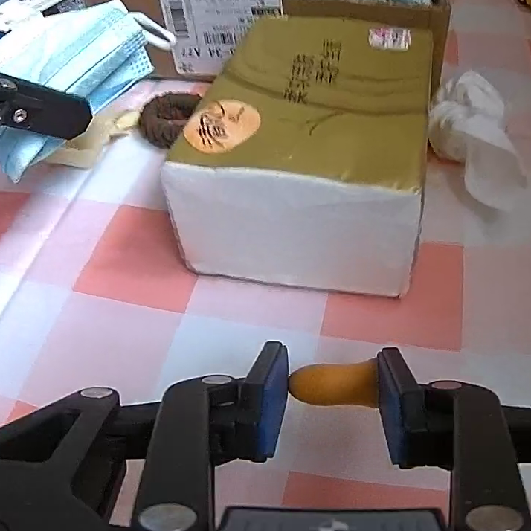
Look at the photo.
<question>If the photo were flipped vertically, which side would the light blue face mask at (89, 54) be on, left or right?</question>
<answer>Left</answer>
<question>Which direction, right or left, would a camera pan that heads toward the light blue face mask?</question>
<answer>Left</answer>
